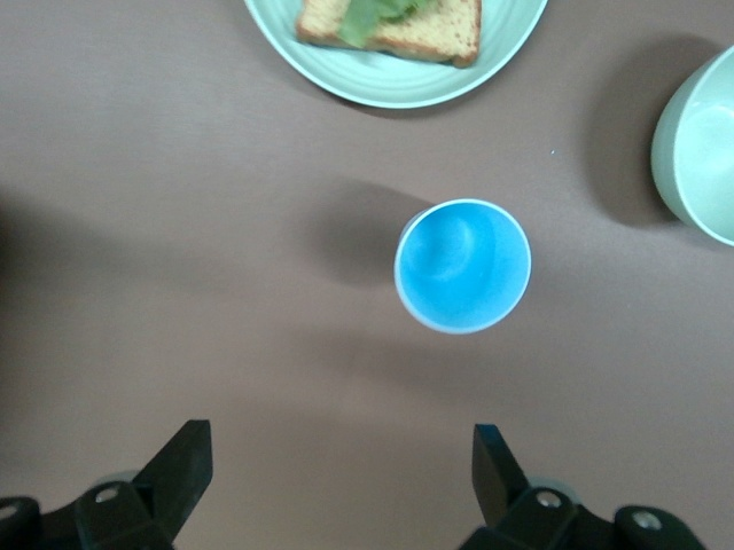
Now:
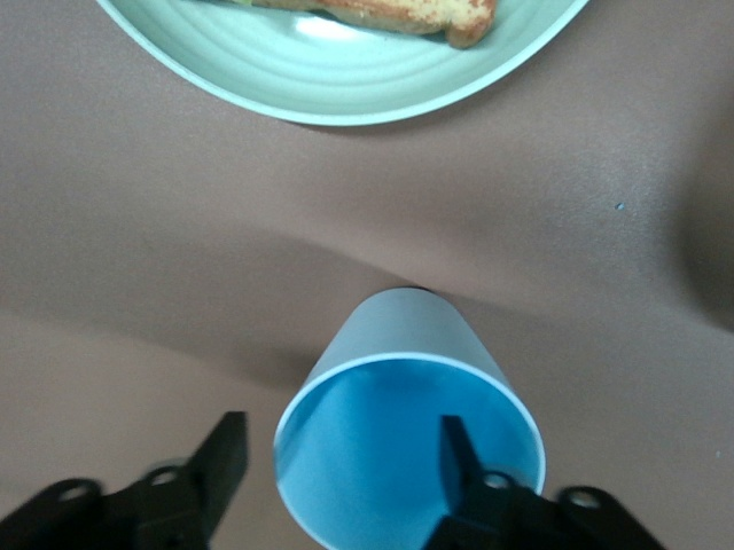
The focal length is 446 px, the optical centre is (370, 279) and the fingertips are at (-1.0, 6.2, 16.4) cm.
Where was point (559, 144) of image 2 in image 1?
[514, 119]
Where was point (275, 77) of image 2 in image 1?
[358, 85]
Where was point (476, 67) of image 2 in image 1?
[469, 77]
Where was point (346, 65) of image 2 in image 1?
[399, 79]
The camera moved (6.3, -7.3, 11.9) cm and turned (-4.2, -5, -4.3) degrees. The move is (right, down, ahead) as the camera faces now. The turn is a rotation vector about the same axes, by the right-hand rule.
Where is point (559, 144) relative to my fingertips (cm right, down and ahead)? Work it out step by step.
In image 1: (514, 119)
Lens distortion: small
Corrected for the turn = (514, 119) rotated by (4.2, 5, 4.3) degrees = (577, 88)
Disparity in y = 88 - 144 = -56 px
Pixels from centre = 88 - 279 = -191 px
Depth = (focal length * move down - pixels from centre * move ahead) / disparity = (446 * (-7.3) - (-191) * 11.9) / (-56) = (-3255.8 - (-2272.9)) / (-56) = -982.9 / (-56) = 17.6 cm
Right of the camera = (x - centre x) * depth / focal length = (559 - 370) * 17.6 / 446 = 7.5 cm
Down from the camera = (y - centre y) * depth / focal length = (144 - 279) * 17.6 / 446 = -5.3 cm
Offset = (right, down, depth) - fingertips = (7.5, -5.3, 17.6) - (-1.0, 6.2, 16.4) = (8.5, -11.5, 1.2) cm
Between the fingers? no
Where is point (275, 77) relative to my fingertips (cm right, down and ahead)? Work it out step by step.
In image 1: (358, 85)
Lens distortion: small
Corrected for the turn = (358, 85) rotated by (4.2, 5, 4.3) degrees = (414, 45)
Disparity in x = 414 - 275 = 139 px
Pixels from centre = 414 - 370 = 44 px
Depth = (focal length * move right - pixels from centre * move ahead) / disparity = (446 * 6.3 - 44 * 11.9) / 139 = (2809.8 - 523.6) / 139 = 2286.2 / 139 = 16.4 cm
Right of the camera = (x - centre x) * depth / focal length = (275 - 370) * 16.4 / 446 = -3.5 cm
Down from the camera = (y - centre y) * depth / focal length = (77 - 279) * 16.4 / 446 = -7.4 cm
Offset = (right, down, depth) - fingertips = (-3.5, -7.4, 16.4) - (-1.0, 6.2, 16.4) = (-2.5, -13.6, 0.0) cm
Between the fingers? no
